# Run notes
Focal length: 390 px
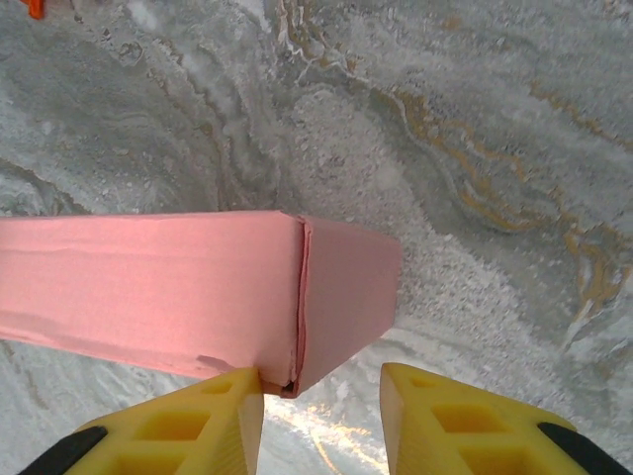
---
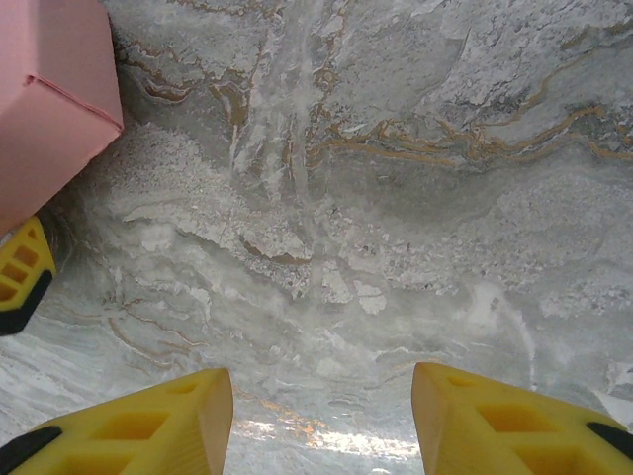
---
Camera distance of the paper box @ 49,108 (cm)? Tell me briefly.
Maybe 16.4 cm.
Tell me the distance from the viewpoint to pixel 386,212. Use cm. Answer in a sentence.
The depth is 16.8 cm.
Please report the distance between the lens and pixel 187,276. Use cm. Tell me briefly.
20.8 cm.
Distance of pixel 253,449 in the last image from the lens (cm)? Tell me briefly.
Maybe 19.2 cm.
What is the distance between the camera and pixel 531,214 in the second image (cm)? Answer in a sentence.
That's 14.8 cm.
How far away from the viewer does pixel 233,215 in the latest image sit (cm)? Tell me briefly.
Maybe 19.7 cm.
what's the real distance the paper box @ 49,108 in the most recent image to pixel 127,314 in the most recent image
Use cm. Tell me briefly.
approx 11.7 cm
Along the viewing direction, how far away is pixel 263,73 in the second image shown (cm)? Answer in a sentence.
It's about 19.2 cm away.
